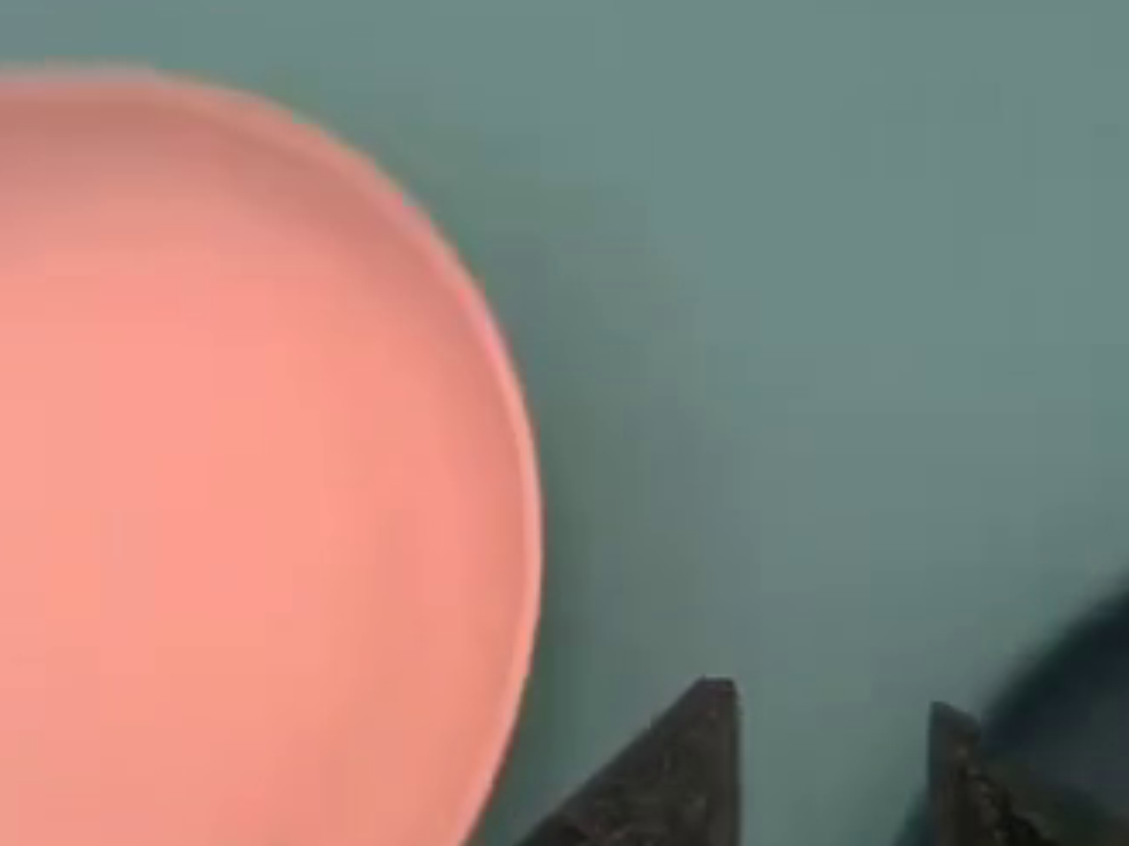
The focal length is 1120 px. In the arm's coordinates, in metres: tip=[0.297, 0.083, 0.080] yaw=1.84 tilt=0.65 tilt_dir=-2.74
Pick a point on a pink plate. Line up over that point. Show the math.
Pink plate: at (74, 469)
Going straight down, the gripper lands at: (821, 779)
Offset right in the picture ≈ -0.141 m
Offset up in the picture ≈ 0.058 m
Picture right, in the arm's axes = (cos(yaw), sin(yaw)) = (cos(1.84), sin(1.84)) = (-0.266, 0.964)
Picture up, in the arm's axes = (-sin(yaw), cos(yaw)) = (-0.964, -0.266)
Move = offset right × picture right + offset up × picture up = -0.141 × (-0.266, 0.964) + 0.058 × (-0.964, -0.266) = (-0.018, -0.151) m
Goal = tip + move = (0.297, 0.083) + (-0.018, -0.151) = (0.279, -0.068) m
Distance to move = √((-0.018)² + (-0.151)²) = 0.152 m
Lined up before moving (within 0.02 m)? 0.152 ≥ 0.02, so no
